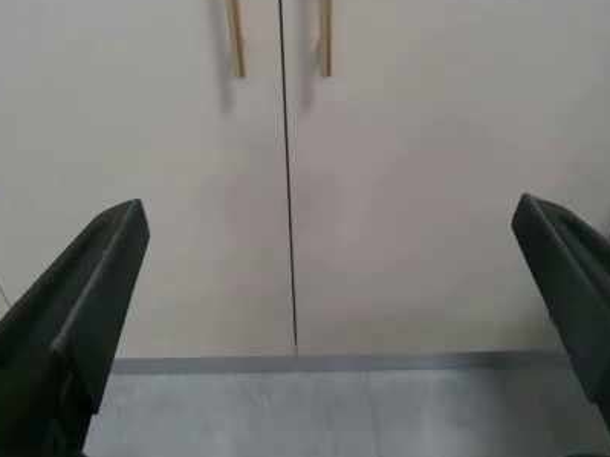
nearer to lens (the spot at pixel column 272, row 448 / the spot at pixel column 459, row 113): the spot at pixel column 459, row 113
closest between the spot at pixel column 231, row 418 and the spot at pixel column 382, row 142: the spot at pixel column 382, row 142
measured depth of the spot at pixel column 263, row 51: 18.7 inches
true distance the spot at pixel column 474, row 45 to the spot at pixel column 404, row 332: 17.0 inches
